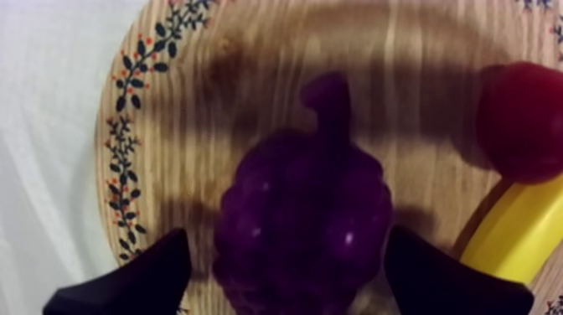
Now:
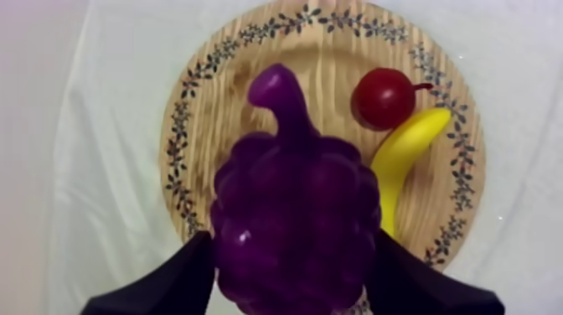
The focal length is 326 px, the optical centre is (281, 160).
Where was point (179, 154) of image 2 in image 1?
[130, 209]
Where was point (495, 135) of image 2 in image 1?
out of view
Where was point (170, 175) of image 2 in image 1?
[122, 239]
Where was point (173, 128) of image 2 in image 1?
[113, 166]
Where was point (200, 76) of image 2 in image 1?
[146, 67]
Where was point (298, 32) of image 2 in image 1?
out of view
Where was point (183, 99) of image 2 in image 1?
[120, 112]
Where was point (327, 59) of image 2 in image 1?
[408, 28]
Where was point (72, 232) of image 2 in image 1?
[24, 284]
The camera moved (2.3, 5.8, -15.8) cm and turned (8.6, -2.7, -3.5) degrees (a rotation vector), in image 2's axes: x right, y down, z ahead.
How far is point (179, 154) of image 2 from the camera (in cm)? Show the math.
In image 1: (130, 209)
Lens distortion: too large to triangulate
Estimated depth ≈ 34.0 cm
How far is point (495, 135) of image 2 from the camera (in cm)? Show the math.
In image 1: out of view, so can't triangulate
Estimated depth ≈ 26.0 cm
